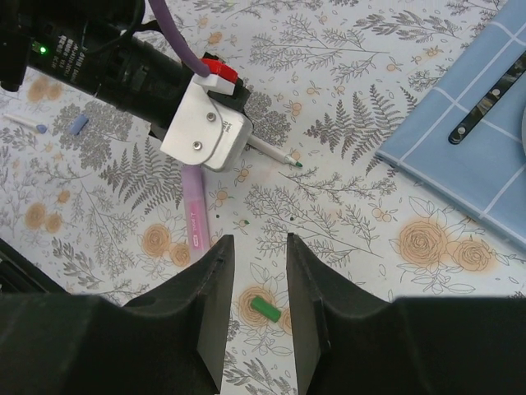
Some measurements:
How much further along its pointing direction must the tool tip go to reach the level of the green cap at (263, 309) (centimeters)? Digits only.
4.2
Tell the distance of the fingers tips to the small lilac cap at (76, 124). (in centimeters) Digits only.
44.0
Forward distance along the gripper's axis, fingertips to the pink pen at (193, 217) (centimeters)? Digits only.
13.2
What's the spacing between the jaw tips and the dark handle at (477, 118) (centimeters)? Digits only.
26.4
Which way must you shift to be aligned with the pink pen at (193, 217): left or right?
left
